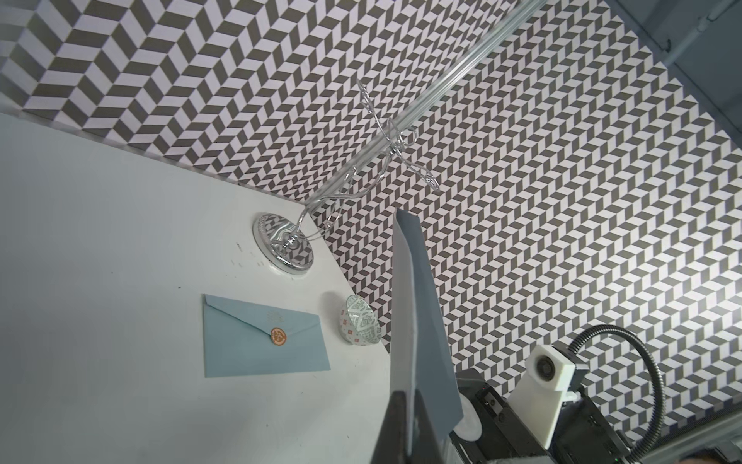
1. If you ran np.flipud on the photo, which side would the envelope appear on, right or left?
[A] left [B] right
A
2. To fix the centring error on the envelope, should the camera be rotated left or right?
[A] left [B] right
A
